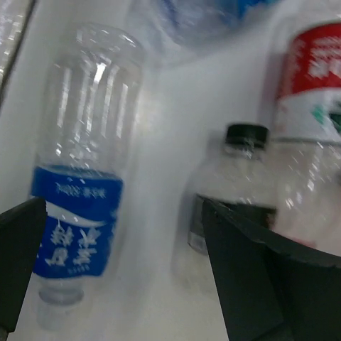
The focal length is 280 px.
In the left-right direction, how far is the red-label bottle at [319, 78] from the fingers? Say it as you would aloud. right: fourteen centimetres
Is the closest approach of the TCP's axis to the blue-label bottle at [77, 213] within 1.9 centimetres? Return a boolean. false
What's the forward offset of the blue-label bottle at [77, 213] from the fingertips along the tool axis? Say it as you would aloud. one centimetre
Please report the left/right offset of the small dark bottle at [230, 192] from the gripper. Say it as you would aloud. right: eight centimetres
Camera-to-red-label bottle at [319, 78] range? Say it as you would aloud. twenty centimetres
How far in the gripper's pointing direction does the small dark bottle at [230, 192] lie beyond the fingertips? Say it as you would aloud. three centimetres
